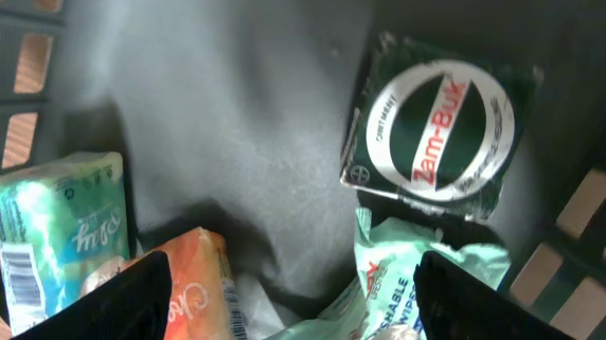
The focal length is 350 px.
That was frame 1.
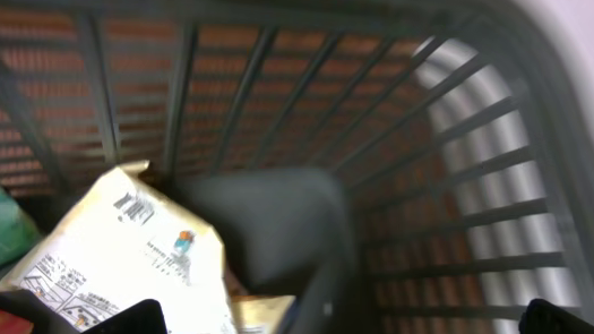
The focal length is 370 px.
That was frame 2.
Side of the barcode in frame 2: left.
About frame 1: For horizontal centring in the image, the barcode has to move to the right.
